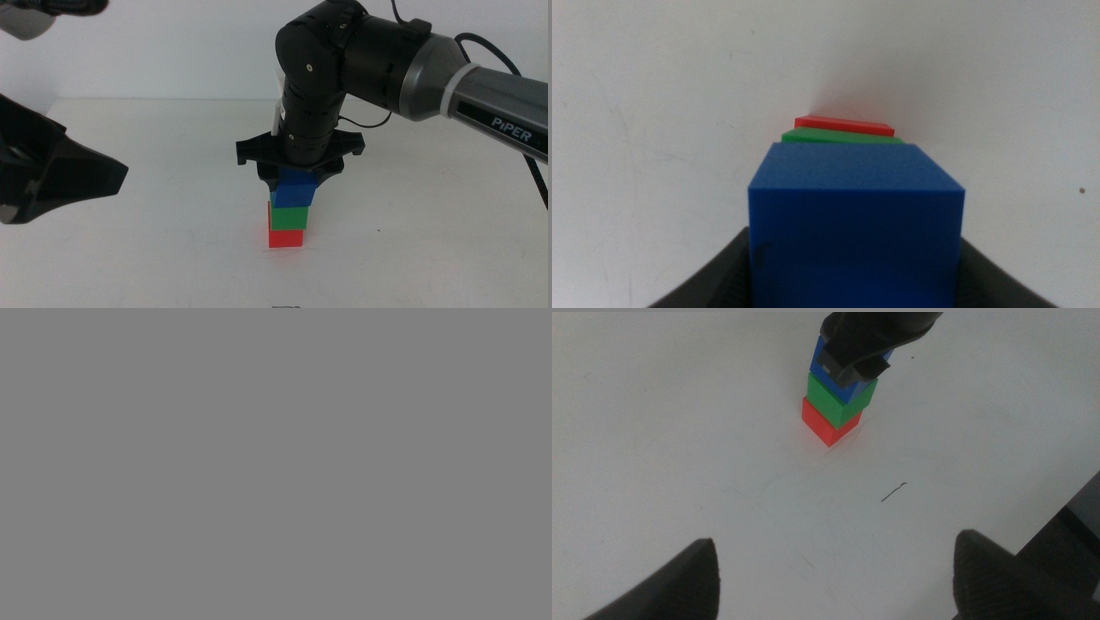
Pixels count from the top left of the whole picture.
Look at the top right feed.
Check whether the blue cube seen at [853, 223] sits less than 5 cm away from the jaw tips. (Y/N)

Y.

